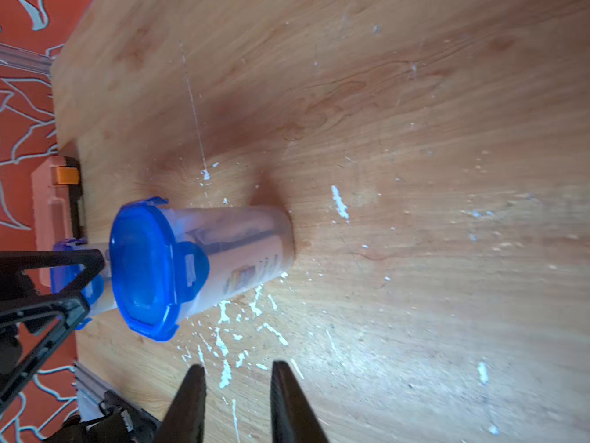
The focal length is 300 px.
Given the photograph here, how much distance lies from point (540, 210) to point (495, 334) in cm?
7.5

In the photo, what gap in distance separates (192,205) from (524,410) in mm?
340

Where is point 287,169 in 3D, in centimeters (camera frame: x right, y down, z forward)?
(-1.0, -4.7, 28.8)

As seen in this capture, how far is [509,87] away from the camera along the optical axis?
201 millimetres

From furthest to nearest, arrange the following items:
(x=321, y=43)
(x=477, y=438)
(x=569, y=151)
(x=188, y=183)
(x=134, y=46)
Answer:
(x=134, y=46), (x=188, y=183), (x=321, y=43), (x=477, y=438), (x=569, y=151)

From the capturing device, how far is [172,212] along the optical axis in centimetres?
18.5

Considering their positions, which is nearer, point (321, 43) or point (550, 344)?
point (550, 344)

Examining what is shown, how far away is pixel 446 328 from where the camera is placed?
0.752ft

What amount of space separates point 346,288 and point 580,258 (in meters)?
0.136

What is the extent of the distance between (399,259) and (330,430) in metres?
0.164

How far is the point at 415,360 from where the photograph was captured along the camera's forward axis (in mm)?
242

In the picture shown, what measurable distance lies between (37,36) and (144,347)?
2.284ft

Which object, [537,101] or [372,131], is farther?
[372,131]

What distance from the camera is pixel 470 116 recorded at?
8.33 inches

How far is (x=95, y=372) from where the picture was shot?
1.999 feet

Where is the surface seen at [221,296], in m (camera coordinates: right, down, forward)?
(-0.055, 0.051, 0.210)

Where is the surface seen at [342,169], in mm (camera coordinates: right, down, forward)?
(37, -41, 260)

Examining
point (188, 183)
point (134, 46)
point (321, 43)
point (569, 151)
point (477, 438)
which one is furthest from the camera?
point (134, 46)

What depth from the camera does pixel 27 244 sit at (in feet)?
2.044

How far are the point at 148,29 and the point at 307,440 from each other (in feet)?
1.663

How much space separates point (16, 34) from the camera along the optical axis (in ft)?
1.793

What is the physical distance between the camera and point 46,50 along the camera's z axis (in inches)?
24.36
